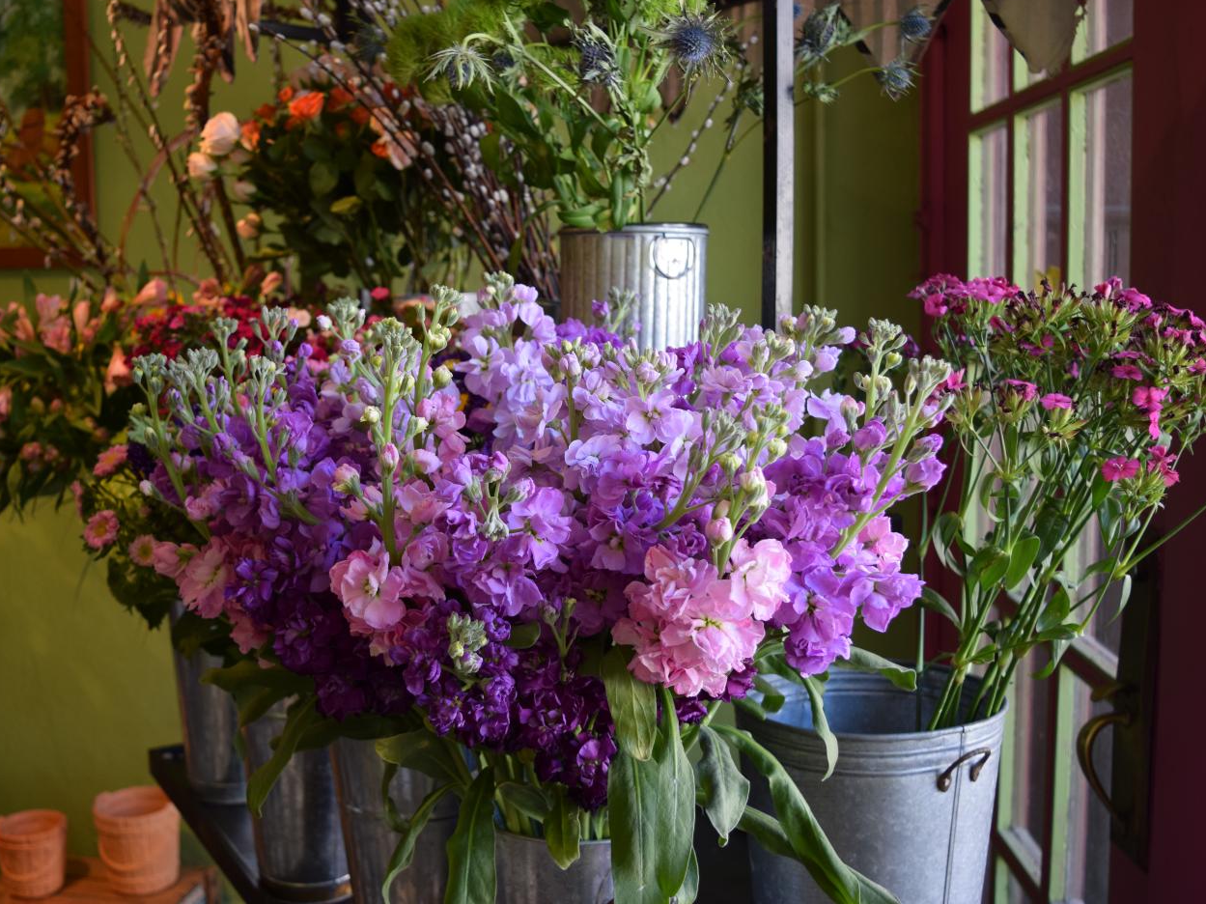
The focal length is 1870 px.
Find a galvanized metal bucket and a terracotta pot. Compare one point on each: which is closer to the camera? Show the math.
Galvanized metal bucket: at (209, 729), depth ~ 189.4 cm
Terracotta pot: at (137, 839), depth ~ 264.4 cm
Depths: 189.4 < 264.4
Closer: galvanized metal bucket
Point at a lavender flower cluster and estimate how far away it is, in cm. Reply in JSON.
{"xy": [537, 509], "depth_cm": 136.3}
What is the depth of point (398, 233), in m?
2.074
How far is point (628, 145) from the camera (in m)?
1.614
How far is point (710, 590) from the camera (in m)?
1.335
